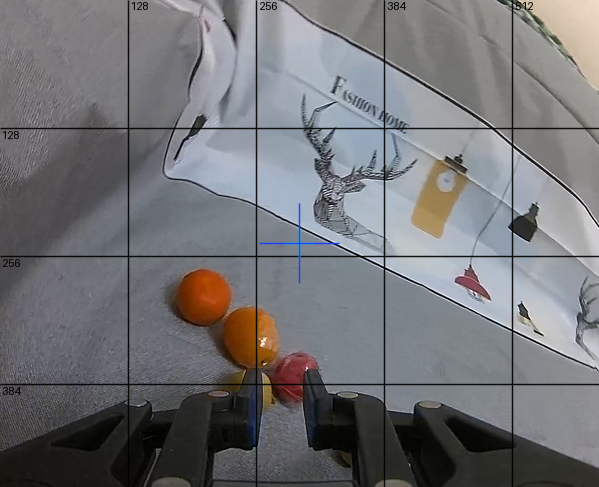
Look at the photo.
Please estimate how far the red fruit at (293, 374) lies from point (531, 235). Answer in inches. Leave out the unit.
21.2
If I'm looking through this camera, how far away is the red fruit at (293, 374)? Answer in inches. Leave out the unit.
8.7
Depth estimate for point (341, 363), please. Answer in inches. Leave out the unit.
11.2
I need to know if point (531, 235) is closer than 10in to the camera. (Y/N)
N
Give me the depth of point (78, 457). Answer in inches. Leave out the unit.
2.3
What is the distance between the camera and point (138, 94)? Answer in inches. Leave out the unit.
8.1
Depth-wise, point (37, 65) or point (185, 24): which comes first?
point (37, 65)
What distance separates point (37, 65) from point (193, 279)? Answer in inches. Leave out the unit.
6.5
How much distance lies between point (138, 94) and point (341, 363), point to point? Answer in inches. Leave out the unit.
9.5
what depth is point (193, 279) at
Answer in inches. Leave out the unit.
9.6
